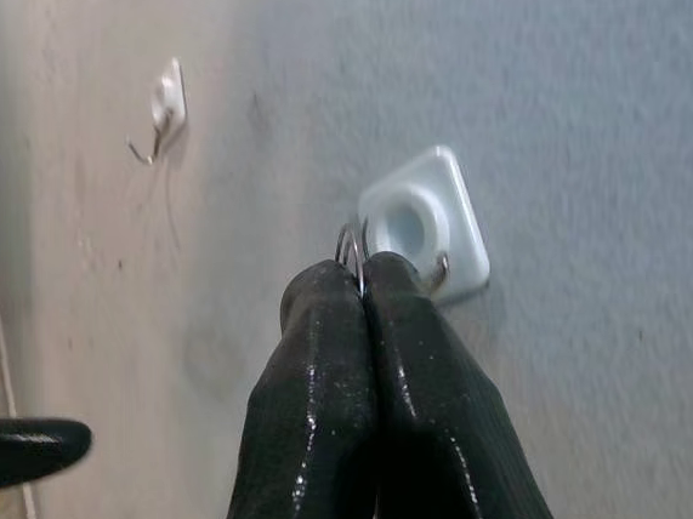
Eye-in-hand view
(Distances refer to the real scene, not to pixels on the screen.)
point (279, 66)–point (232, 263) distance: 95 millimetres
depth to point (619, 423): 103 millimetres
point (203, 273) range from camera: 272 millimetres
depth to point (232, 263): 240 millimetres
